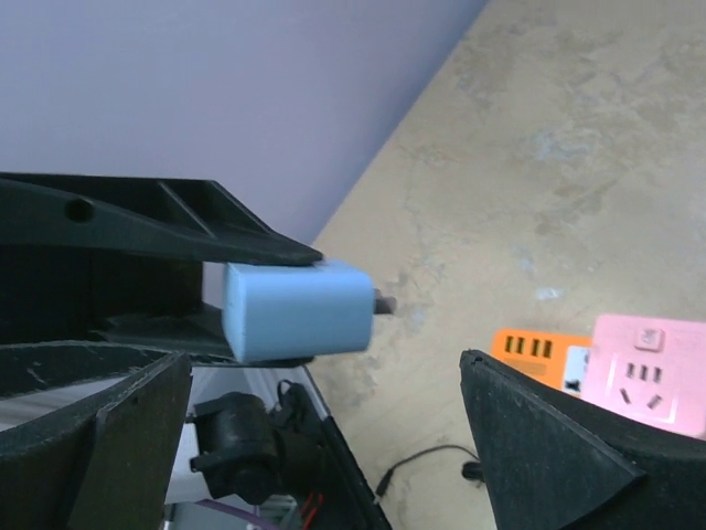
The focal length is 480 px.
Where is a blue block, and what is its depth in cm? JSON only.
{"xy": [298, 311], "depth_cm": 14.7}
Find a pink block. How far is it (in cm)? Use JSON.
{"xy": [662, 370], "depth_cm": 24.9}
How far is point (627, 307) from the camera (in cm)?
35.7
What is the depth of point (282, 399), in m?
0.592
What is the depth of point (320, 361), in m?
0.583
